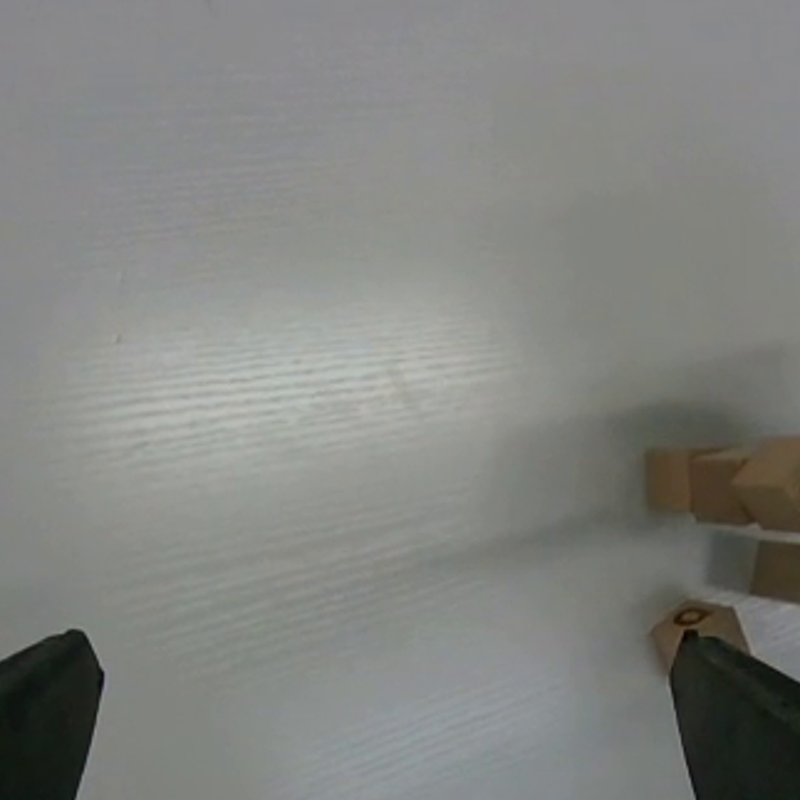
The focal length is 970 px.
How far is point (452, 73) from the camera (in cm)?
40.4
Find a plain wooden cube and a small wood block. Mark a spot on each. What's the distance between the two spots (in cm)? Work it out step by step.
Plain wooden cube: at (702, 617), depth ~ 47.2 cm
Small wood block: at (791, 486), depth ~ 39.4 cm
Offset in the image plane ~ 6.1 cm
Depth offset = 47.2 - 39.4 = 7.8 cm
Straight-line distance = sqrt(offset in the image plane**2 + depth offset**2) = sqrt(6.1**2 + 7.8**2) = 9.9 cm
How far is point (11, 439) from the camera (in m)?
0.332
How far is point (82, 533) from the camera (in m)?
0.346
